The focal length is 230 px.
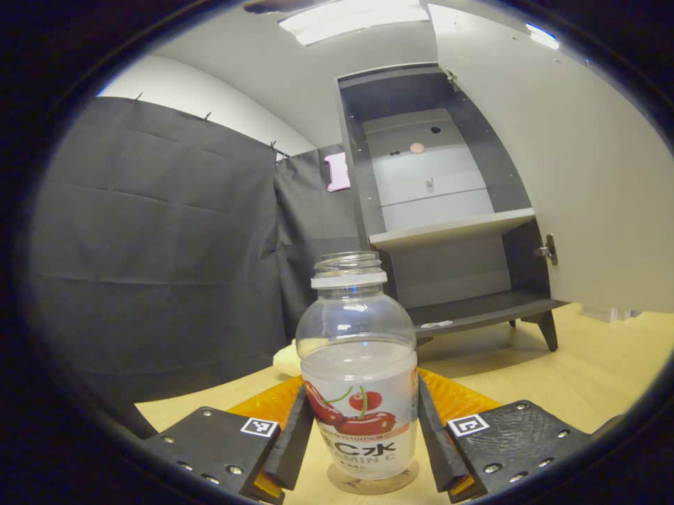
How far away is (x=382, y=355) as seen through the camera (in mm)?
89

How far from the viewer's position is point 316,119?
2.329 meters

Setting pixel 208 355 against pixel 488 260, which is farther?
pixel 208 355

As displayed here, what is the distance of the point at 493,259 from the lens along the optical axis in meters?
0.474

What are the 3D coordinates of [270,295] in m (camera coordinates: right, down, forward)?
(-0.335, 0.243, 1.073)

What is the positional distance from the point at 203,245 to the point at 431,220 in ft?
2.928

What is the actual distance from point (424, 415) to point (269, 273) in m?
1.115

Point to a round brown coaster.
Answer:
[373, 483]

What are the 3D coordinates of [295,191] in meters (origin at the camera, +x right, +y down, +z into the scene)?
(-0.256, -0.414, 1.294)

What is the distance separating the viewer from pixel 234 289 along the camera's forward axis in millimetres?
934

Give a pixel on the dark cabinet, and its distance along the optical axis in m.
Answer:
(448, 210), 0.534 m

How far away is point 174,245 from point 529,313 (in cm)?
107.6

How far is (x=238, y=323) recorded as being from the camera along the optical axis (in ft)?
2.906

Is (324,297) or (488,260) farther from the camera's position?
(488,260)

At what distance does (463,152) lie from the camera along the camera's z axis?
0.527 meters

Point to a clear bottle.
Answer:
(357, 371)

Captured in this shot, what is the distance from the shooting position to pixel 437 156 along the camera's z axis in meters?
0.559

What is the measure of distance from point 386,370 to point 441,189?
591 mm

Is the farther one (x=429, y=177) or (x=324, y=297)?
(x=429, y=177)

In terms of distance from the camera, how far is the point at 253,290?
3.335ft
